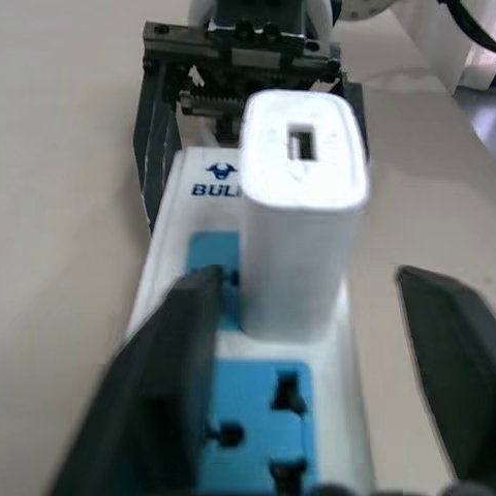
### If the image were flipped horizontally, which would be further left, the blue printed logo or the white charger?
The white charger

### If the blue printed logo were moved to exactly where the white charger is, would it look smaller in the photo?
No

